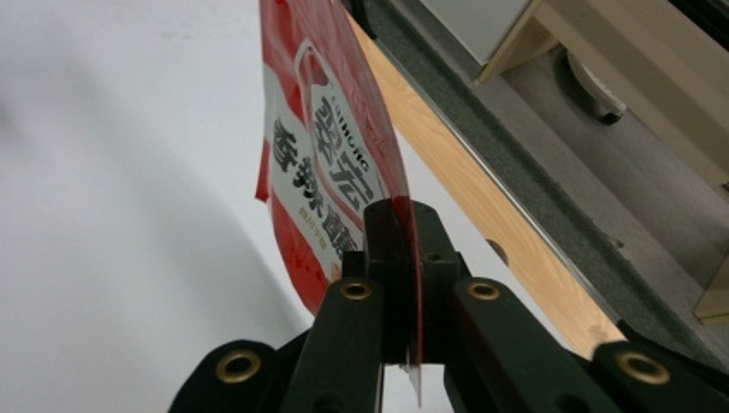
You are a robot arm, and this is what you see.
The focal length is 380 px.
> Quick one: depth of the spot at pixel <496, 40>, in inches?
about 55.1 inches
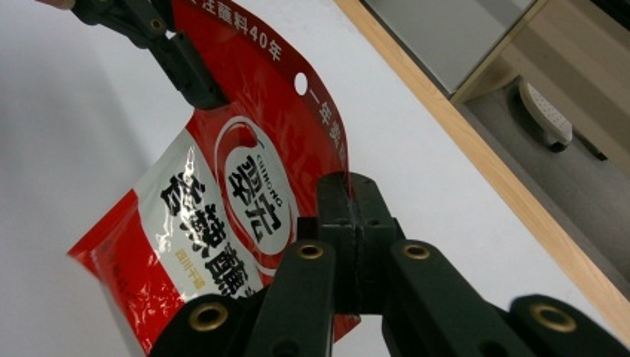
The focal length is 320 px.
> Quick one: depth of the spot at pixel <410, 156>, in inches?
about 15.3 inches
